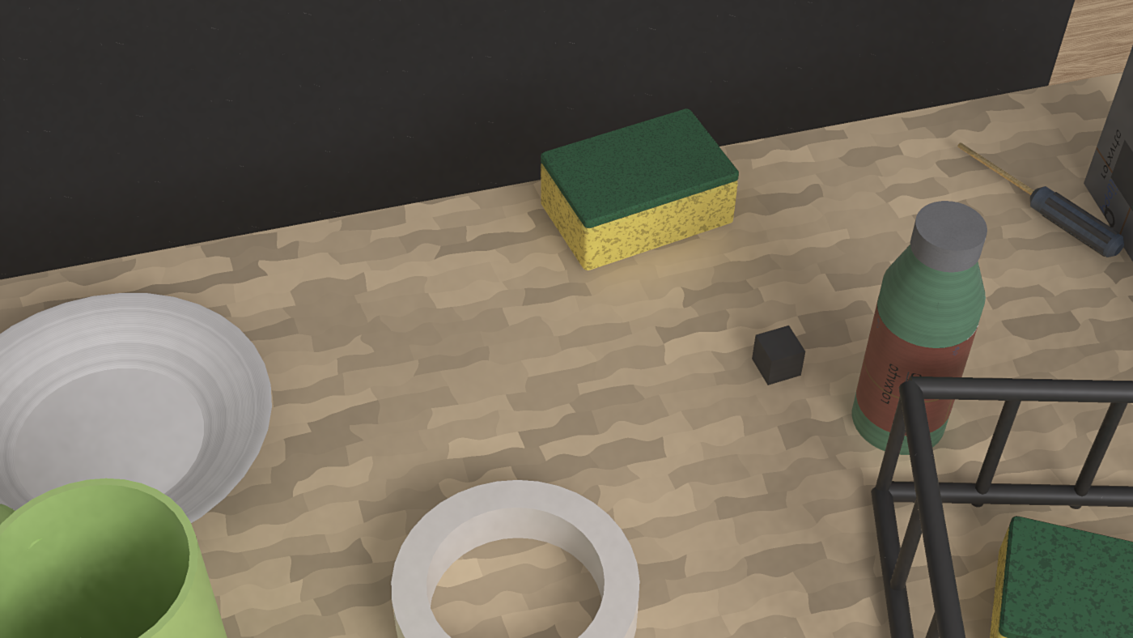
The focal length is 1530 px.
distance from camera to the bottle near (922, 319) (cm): 66.0
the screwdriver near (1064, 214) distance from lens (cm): 82.1
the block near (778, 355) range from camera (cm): 74.5
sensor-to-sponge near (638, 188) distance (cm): 79.5
